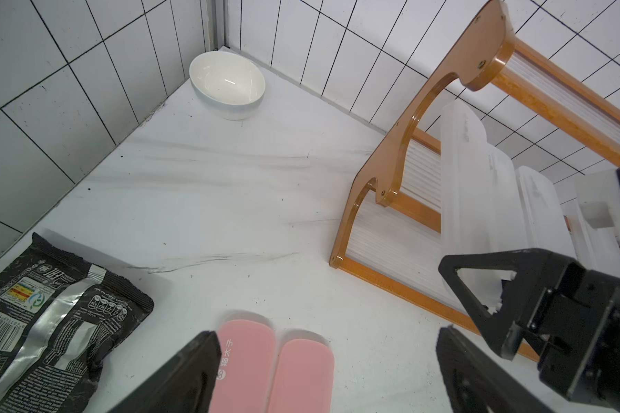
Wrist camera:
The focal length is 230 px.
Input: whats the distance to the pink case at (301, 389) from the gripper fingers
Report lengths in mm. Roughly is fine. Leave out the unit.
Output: 264
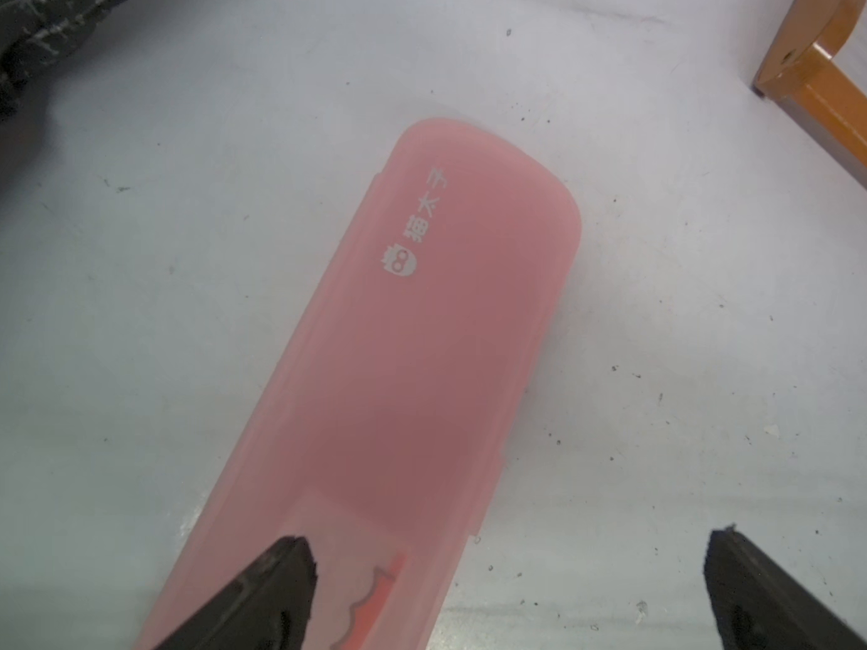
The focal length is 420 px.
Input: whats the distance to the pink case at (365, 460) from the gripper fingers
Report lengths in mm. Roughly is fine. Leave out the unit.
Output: 64
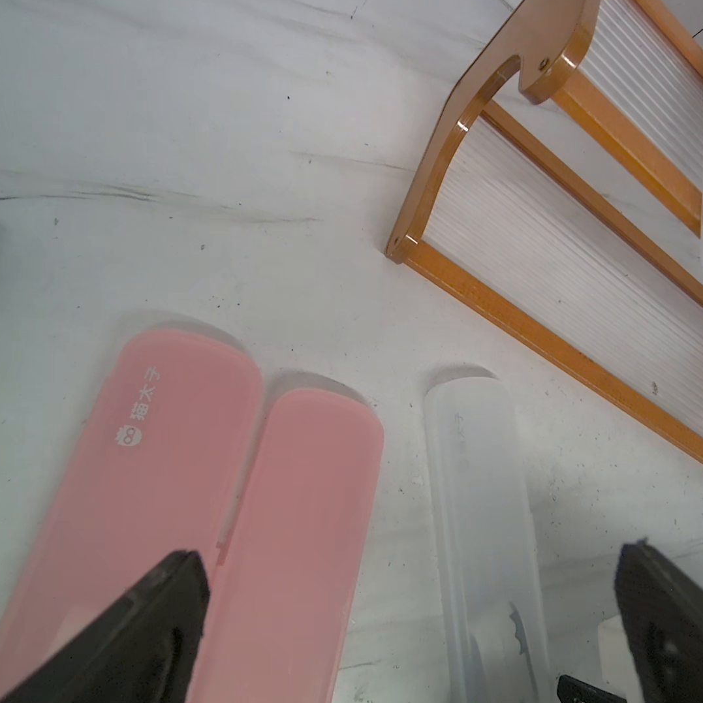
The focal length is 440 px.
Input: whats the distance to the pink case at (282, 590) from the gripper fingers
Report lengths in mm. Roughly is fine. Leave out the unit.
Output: 191
